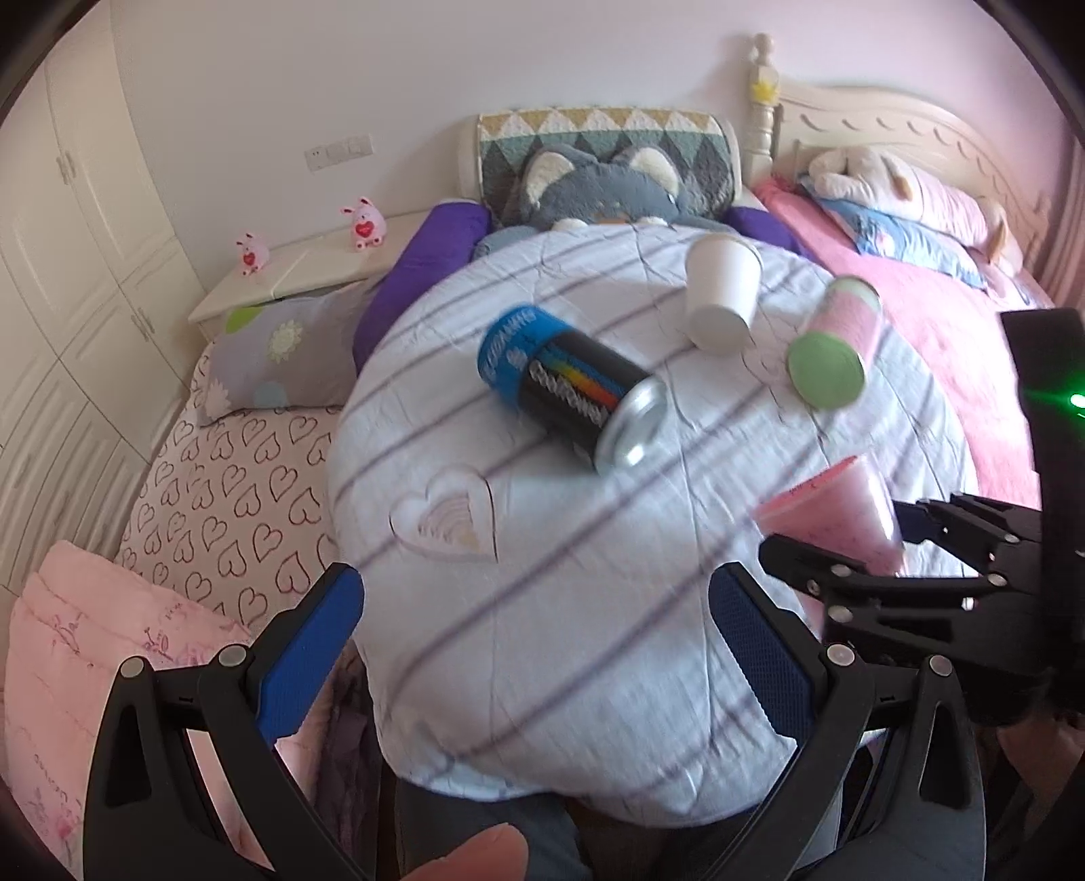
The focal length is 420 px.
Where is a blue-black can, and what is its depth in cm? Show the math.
Position in the image: (548, 368)
Edge pixels: (546, 425), (597, 341)
Apparent span = √((597 - 546)² + (425 - 341)²) = 98 px
Physical span ≈ 5.7 cm
Depth = focal length × physical span / apparent span = 420 × 5.7 / 98 = 24.4 cm
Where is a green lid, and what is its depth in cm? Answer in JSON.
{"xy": [826, 371], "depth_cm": 24.1}
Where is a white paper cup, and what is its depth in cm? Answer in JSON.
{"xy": [725, 267], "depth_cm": 29.2}
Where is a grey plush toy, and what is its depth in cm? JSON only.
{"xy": [567, 191], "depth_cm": 82.8}
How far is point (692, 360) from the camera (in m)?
0.307
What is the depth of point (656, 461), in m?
0.254
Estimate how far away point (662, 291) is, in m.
0.367
